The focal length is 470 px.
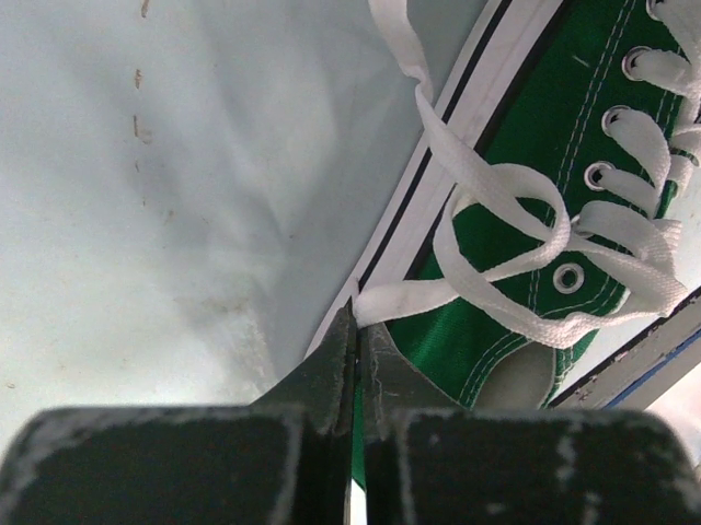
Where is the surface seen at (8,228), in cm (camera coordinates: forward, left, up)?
(11.3, 8.1, 0.8)

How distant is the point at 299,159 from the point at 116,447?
0.118 m

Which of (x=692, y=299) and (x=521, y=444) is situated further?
(x=692, y=299)

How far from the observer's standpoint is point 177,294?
144mm

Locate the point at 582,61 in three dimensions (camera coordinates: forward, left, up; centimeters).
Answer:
(12.9, -6.5, 5.7)

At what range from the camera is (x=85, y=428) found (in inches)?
1.33

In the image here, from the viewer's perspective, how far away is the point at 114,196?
4.78 inches

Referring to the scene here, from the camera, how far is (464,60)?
0.149 meters

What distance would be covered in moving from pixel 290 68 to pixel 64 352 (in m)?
0.102

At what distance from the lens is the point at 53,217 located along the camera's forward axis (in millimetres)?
117

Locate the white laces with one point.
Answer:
(496, 186)

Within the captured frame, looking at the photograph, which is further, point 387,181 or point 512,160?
point 387,181

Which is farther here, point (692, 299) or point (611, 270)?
point (692, 299)

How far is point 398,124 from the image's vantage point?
0.503 feet

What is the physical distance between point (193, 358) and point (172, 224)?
0.161ft

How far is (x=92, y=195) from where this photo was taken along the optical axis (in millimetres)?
119

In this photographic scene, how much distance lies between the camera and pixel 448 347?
0.493ft

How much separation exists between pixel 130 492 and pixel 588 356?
344 mm
